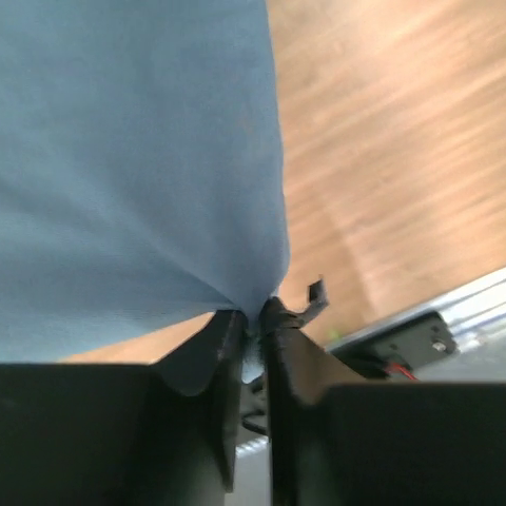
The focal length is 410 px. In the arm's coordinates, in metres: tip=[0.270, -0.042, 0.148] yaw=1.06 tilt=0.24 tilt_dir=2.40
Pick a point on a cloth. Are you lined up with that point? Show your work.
Cloth: pixel (102, 197)
Going straight down, the gripper lands at: (252, 302)
Offset right in the picture ≈ -0.088 m
Offset up in the picture ≈ -0.023 m (as if seen from straight overhead; perspective puts the point's pixel above the landing spot)
Picture right, in the arm's axes = (cos(yaw), sin(yaw)) = (cos(1.06), sin(1.06)) = (0.489, 0.872)
Picture up, in the arm's axes = (-sin(yaw), cos(yaw)) = (-0.872, 0.489)
Move = offset right × picture right + offset up × picture up = -0.088 × (0.489, 0.872) + (-0.023) × (-0.872, 0.489) = (-0.023, -0.088) m
Target = tip + move = (0.270, -0.042) + (-0.023, -0.088) = (0.247, -0.130) m
Distance to move = √((-0.023)² + (-0.088)²) = 0.091 m
Lined up (within 0.02 m)? 0.091 ≥ 0.02, so no
